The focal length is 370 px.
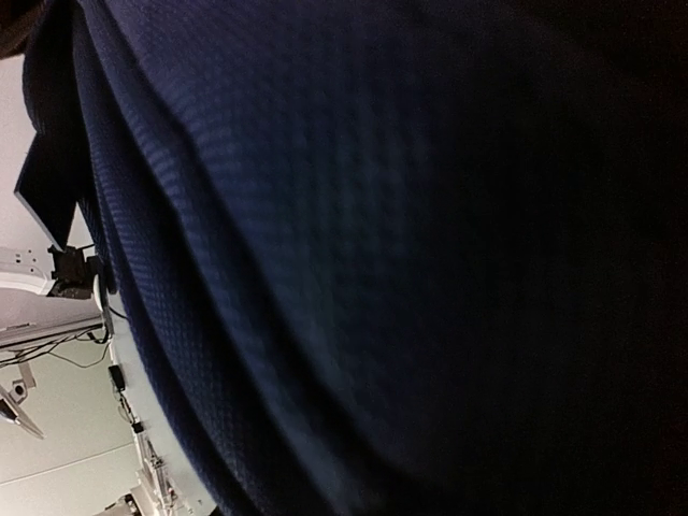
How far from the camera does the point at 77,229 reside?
2.282 ft

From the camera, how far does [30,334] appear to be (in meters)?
0.671

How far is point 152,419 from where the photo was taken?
0.675 metres

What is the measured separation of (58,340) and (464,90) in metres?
1.021

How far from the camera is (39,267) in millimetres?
453

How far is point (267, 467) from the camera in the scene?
6.6cm

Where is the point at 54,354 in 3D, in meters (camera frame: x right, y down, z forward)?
(-0.816, 0.276, 0.834)

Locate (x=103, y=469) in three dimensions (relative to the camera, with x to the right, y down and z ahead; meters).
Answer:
(-1.178, 1.066, 1.412)

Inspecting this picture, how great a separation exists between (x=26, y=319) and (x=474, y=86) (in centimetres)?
98.6

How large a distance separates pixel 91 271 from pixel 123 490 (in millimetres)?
1629

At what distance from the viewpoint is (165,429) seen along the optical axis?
613 mm

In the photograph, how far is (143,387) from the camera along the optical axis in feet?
2.174

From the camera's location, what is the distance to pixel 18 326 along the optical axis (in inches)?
25.69

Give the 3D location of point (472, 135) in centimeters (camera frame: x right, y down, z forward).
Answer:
(1.9, -1.7, 4.8)

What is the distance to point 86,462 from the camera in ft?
4.456
